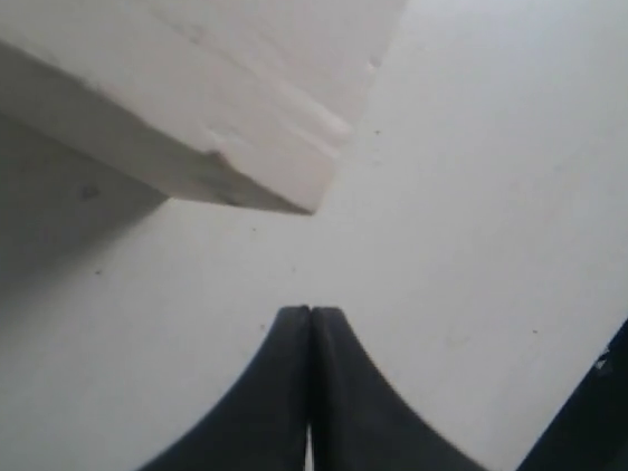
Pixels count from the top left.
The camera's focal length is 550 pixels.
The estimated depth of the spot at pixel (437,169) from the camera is 7.7 in.
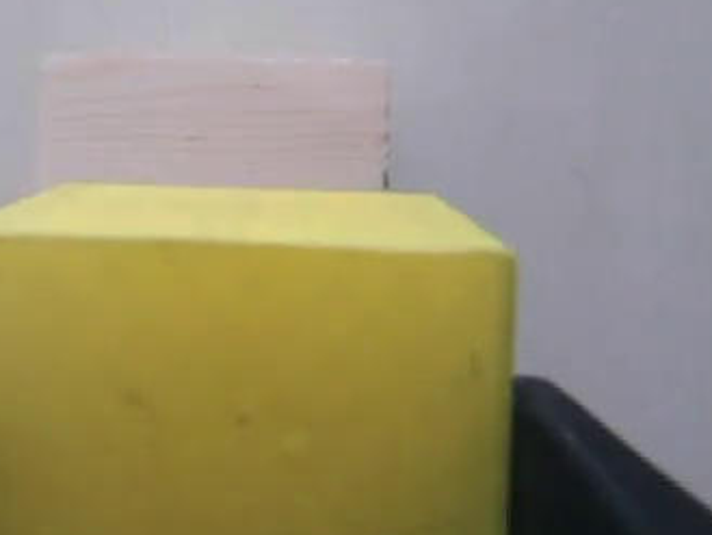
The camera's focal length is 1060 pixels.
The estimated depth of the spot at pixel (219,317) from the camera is 4.4 in.
